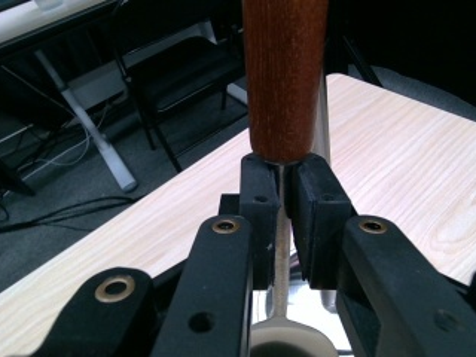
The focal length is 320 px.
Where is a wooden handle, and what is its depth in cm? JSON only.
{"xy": [284, 73], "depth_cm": 8.2}
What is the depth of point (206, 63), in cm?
122.4
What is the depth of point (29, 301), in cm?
41.1
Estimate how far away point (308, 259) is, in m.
0.09
